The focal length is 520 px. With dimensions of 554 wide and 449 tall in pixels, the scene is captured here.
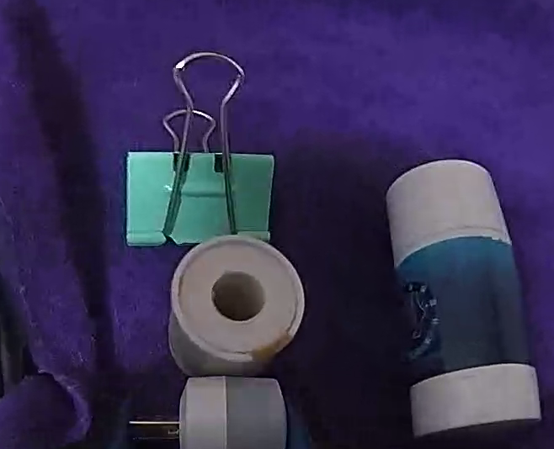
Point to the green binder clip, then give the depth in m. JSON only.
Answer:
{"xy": [199, 197], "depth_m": 0.143}

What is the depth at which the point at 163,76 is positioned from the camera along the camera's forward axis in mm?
181

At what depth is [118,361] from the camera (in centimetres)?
12.7

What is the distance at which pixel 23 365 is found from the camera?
0.339 ft

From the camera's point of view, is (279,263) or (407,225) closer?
(279,263)

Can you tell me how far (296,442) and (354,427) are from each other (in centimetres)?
4.0

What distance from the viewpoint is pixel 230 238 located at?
0.120 meters

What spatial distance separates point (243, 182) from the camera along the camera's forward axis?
14.6cm

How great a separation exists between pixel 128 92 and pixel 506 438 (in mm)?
164

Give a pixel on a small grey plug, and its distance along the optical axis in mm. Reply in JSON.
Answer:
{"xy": [231, 424], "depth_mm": 102}

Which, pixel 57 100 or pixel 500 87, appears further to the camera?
pixel 500 87

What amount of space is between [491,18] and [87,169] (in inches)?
8.45

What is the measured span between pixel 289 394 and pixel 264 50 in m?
0.140

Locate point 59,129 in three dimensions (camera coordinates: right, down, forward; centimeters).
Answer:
(-6.7, -3.1, 14.9)

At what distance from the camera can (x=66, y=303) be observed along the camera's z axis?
0.387 feet

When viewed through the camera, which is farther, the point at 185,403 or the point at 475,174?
the point at 475,174

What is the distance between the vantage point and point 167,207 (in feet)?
0.464

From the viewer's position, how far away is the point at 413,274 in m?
0.136

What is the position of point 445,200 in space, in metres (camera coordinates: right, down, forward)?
(0.047, -0.007, 0.139)
